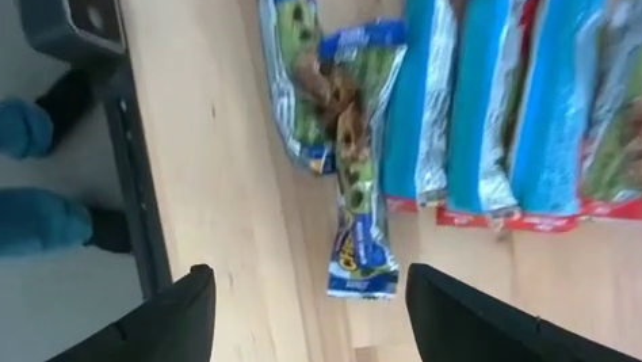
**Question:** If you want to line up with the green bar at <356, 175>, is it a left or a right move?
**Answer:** Relative to the end effector, the green bar at <356, 175> falls on the right.

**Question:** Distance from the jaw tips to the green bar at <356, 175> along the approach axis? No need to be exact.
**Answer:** Looking down the gripper's axis, the fingertips are behind the green bar at <356, 175> by 10 cm.

